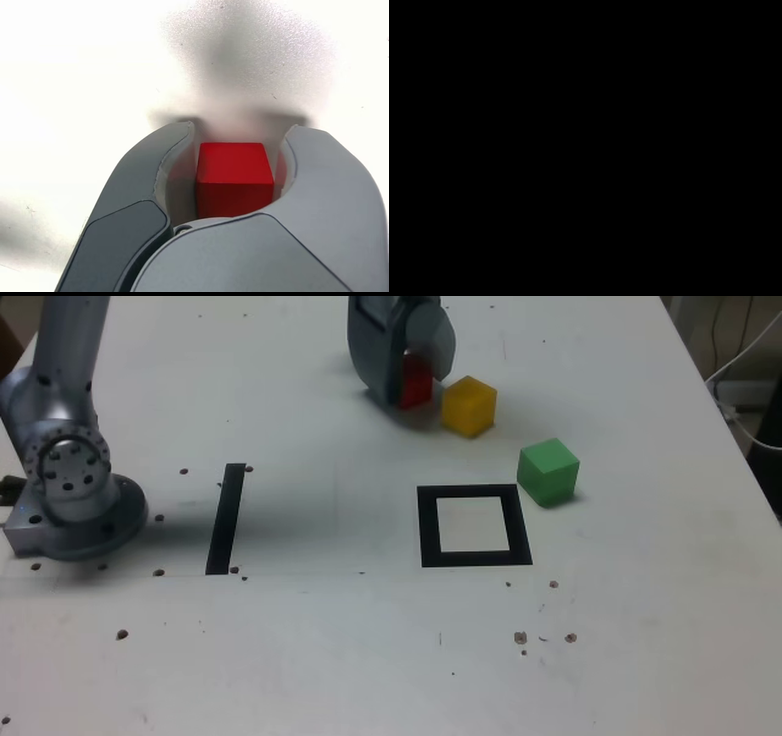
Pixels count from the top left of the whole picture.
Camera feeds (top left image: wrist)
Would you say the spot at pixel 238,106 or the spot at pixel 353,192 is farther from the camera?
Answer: the spot at pixel 238,106
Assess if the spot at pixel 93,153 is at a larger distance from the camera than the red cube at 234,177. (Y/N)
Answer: Y
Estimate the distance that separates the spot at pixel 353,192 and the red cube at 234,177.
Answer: roughly 0.060 meters
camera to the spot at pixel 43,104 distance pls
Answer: roughly 0.153 meters
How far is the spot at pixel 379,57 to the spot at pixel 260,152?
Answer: roughly 0.074 meters
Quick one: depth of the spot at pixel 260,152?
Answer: roughly 0.138 meters
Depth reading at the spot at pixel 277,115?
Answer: roughly 0.138 meters
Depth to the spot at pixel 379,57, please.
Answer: roughly 0.116 meters
